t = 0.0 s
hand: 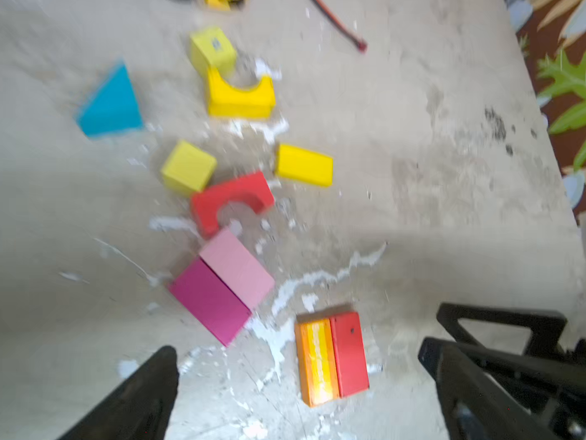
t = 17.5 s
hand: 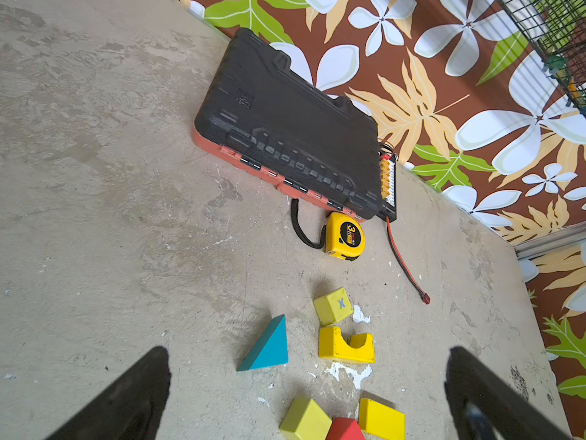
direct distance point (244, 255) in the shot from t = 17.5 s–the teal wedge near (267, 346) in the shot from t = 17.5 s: 9.6 cm
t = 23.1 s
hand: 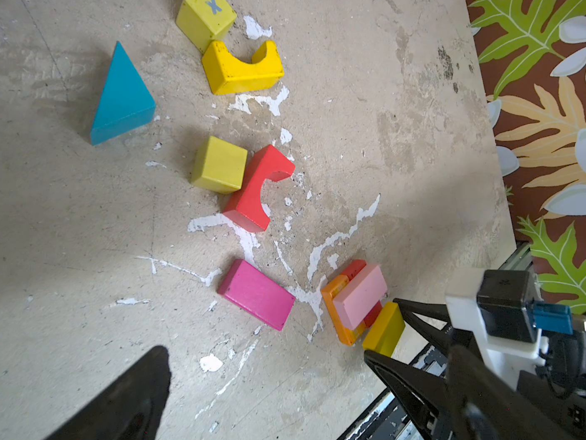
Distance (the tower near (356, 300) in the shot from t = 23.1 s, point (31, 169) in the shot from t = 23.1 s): 25.4 cm
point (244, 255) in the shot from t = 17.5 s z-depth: 31.9 cm
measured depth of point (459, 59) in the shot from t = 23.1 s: 50.6 cm
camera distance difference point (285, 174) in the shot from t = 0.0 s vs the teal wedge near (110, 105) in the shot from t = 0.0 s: 5.7 cm
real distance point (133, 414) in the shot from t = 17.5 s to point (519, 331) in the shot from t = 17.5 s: 73.4 cm
